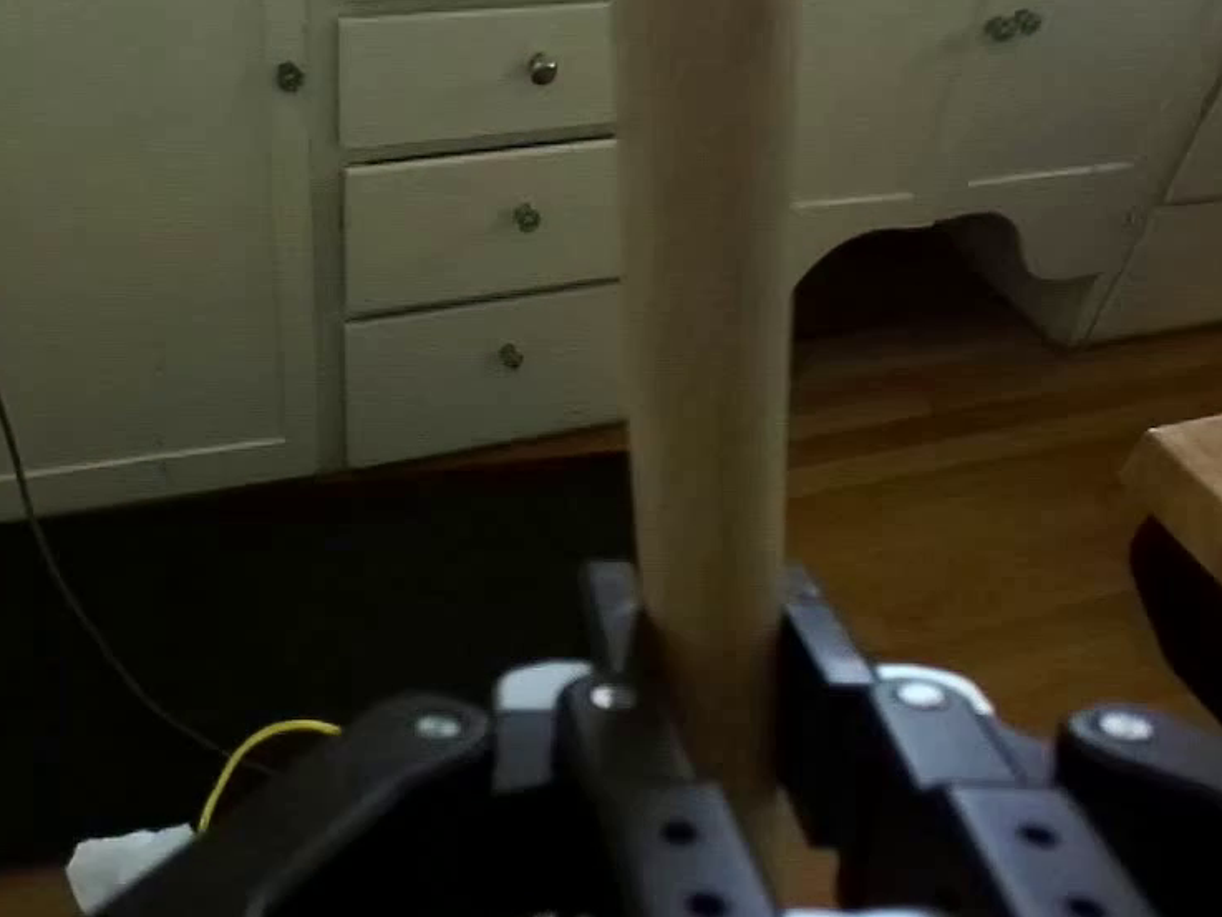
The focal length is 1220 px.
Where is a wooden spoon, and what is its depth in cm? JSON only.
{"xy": [707, 279], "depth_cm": 12.0}
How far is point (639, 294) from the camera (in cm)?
12.5
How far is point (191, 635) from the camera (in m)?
1.482
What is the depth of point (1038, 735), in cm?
146.9
